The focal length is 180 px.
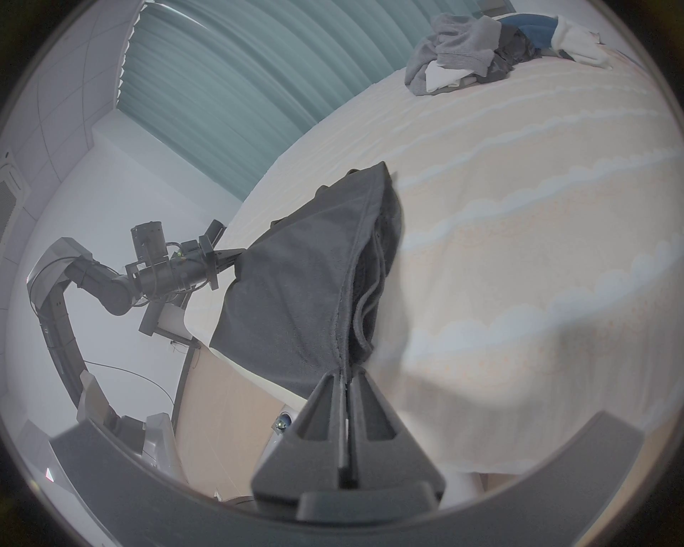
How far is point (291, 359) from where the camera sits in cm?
13.0

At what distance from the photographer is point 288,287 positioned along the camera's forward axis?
0.547 ft

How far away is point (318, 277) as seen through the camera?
0.488 feet

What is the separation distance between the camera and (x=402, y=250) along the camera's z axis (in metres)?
0.13

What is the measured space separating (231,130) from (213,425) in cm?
268.8

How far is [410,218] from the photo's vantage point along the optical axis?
14.1 cm

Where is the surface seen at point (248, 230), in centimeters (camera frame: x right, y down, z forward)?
(-28.6, -13.3, 52.4)

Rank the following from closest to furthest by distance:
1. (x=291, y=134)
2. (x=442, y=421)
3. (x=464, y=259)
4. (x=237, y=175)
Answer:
(x=442, y=421), (x=464, y=259), (x=291, y=134), (x=237, y=175)

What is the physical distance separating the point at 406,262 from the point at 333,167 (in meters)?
0.28

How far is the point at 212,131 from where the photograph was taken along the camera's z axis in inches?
55.76

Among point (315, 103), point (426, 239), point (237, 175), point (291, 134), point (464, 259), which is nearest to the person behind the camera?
point (464, 259)

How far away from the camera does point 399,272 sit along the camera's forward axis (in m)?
0.12

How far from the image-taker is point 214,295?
0.45 metres

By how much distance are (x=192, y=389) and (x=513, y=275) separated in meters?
2.67

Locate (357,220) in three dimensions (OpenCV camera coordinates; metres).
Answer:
(0.013, -0.044, 0.151)

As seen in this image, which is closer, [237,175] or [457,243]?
[457,243]

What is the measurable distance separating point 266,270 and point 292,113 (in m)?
1.79

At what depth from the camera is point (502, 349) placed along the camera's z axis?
0.07 metres

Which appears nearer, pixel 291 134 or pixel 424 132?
pixel 424 132

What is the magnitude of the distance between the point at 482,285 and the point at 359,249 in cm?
8.0

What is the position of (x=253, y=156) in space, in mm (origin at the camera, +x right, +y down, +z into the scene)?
(-961, -1290, 1701)

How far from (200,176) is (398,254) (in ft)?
9.59

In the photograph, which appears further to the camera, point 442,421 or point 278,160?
point 278,160
